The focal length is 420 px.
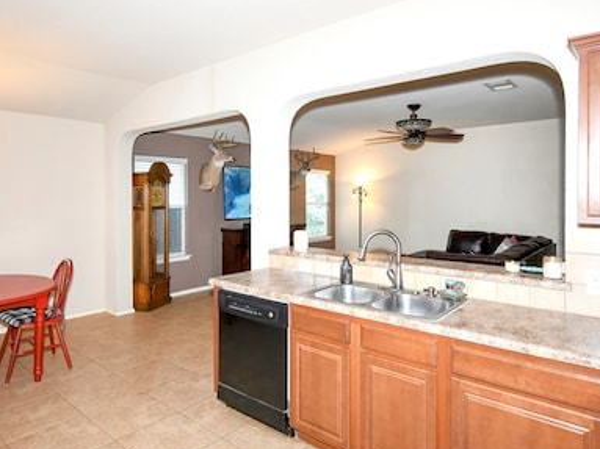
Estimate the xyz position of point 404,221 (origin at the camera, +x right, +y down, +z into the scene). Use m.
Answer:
(1.96, -0.08, 8.14)

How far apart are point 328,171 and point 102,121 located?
15.8ft

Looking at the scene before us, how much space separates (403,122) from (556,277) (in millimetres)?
3118

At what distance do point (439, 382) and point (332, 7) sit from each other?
2.30 metres

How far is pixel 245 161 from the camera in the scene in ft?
24.0

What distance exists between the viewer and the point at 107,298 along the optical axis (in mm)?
5547

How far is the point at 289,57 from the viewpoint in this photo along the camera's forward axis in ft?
10.6

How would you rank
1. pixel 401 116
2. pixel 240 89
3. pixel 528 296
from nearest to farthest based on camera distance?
pixel 528 296, pixel 240 89, pixel 401 116

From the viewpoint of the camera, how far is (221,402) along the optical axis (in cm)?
320

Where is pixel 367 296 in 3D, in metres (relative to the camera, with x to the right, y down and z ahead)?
(0.43, 0.46, 2.80)

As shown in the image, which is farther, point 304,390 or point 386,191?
point 386,191

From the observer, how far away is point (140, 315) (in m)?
5.43

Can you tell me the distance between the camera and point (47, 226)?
4.93m

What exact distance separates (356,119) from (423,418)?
498 cm

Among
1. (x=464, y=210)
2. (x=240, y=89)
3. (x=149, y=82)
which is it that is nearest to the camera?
(x=240, y=89)

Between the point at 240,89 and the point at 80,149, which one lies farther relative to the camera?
the point at 80,149

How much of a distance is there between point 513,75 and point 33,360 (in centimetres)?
543

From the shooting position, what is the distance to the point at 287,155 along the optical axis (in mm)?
3506

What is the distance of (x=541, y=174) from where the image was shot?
670 centimetres

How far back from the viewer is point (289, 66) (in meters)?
3.24

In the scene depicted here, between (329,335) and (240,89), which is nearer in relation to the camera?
(329,335)

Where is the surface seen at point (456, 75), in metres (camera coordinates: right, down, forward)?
(1.55, -1.50, 4.24)

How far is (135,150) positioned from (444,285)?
15.5 feet
